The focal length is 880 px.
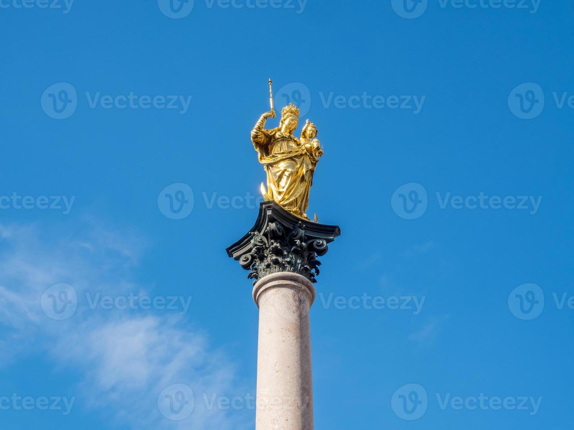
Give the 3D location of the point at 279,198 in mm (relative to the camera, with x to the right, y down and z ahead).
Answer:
(-191, -409, 21172)

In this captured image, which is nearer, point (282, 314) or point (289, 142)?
point (282, 314)

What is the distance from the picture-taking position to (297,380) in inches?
693

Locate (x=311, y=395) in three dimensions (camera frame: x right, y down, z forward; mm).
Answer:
(499, 3656, 17750)

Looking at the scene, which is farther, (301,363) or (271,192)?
(271,192)

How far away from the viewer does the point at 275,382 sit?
17516 millimetres

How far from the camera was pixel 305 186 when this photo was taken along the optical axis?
21656 millimetres

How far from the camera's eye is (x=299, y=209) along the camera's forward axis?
2111 cm

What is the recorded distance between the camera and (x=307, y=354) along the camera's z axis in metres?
18.3

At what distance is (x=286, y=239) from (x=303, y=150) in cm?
304

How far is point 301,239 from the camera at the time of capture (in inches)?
796

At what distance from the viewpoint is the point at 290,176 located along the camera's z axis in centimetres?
2159

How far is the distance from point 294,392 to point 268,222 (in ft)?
14.4

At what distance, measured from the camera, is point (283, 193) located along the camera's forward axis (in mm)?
21219

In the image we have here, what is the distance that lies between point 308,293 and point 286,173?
351 centimetres

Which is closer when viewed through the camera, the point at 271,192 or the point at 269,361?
the point at 269,361

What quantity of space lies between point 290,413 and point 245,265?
4427mm

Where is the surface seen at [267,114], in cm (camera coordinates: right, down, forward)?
(-50, -257, 2230)

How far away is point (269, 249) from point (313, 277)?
1226 mm

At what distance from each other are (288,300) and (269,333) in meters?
0.96

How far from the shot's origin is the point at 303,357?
18.1 metres
